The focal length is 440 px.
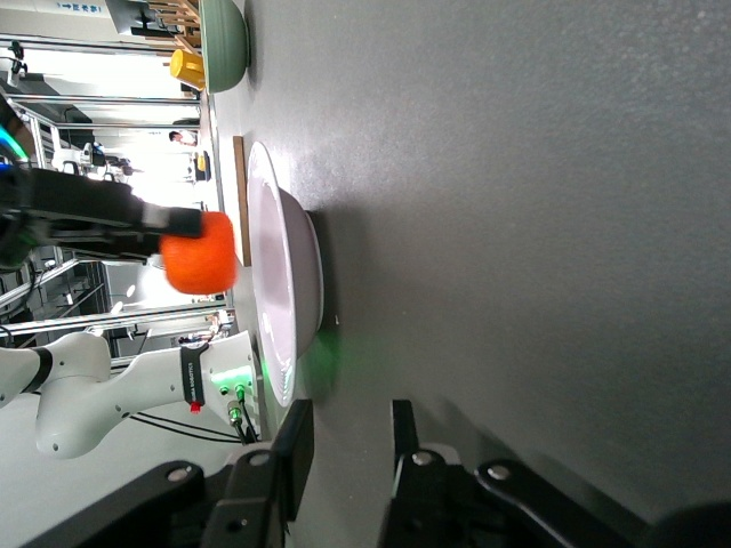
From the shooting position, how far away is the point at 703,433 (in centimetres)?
8.2

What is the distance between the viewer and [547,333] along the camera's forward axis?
0.387 feet

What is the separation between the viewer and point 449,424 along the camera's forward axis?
6.82 inches

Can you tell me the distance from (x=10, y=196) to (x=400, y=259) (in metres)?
0.29

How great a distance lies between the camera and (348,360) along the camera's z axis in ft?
0.95

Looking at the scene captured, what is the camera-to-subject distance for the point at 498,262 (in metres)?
0.14

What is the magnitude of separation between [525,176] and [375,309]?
13.2 centimetres

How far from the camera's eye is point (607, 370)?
0.10m

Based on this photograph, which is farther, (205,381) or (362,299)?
(205,381)

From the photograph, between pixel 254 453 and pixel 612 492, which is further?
pixel 254 453

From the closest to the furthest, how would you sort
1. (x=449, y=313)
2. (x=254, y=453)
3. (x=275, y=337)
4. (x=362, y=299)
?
(x=254, y=453)
(x=449, y=313)
(x=362, y=299)
(x=275, y=337)

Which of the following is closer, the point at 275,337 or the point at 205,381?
the point at 275,337

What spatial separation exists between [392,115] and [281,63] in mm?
261

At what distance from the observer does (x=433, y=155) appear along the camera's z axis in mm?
165

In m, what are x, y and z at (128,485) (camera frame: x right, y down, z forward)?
(-0.060, 0.052, 0.109)

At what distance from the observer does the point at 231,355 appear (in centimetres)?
90.9

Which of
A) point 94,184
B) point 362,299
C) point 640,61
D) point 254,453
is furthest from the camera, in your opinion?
point 94,184

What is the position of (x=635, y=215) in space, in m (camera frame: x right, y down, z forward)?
(0.055, -0.013, 0.091)

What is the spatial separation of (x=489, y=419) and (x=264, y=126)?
46.4 centimetres

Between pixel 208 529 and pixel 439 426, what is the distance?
0.368 feet

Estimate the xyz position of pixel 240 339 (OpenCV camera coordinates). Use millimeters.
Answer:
(-277, 138, 953)

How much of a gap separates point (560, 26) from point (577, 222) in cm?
4.7

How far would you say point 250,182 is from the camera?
42.2 centimetres
